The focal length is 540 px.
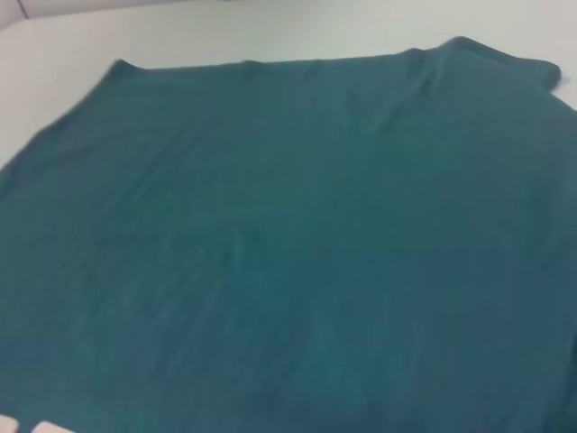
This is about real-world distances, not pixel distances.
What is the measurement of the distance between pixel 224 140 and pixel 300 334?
10.17 inches

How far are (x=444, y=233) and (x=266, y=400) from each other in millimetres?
164

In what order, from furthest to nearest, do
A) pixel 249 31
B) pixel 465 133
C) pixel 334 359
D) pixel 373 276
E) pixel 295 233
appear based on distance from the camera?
1. pixel 249 31
2. pixel 465 133
3. pixel 295 233
4. pixel 373 276
5. pixel 334 359

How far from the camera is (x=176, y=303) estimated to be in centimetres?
36.2

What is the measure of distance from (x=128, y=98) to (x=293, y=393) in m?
0.464

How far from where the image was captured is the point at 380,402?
27.8cm

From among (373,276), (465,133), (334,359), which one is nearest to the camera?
(334,359)

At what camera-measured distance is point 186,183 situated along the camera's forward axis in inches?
18.74

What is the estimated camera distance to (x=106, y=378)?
323 mm

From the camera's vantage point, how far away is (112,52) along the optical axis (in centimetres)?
78.0

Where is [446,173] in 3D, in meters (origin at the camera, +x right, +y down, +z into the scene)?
(0.117, -0.034, 0.418)

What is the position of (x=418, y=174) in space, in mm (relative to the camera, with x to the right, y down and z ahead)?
(97, -34, 424)

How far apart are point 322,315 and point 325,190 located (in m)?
0.128

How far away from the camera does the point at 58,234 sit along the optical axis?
45.1 cm

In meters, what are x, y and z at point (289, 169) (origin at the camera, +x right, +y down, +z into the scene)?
(-0.003, -0.042, 0.464)

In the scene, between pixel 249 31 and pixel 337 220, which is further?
pixel 249 31

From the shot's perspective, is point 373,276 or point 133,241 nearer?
point 373,276

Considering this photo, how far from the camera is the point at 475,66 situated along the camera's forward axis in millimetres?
546

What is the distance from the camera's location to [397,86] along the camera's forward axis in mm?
544

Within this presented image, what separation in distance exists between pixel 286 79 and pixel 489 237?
1.080 ft

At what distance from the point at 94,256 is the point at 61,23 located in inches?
26.97

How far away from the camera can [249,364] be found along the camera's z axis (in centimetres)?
31.1
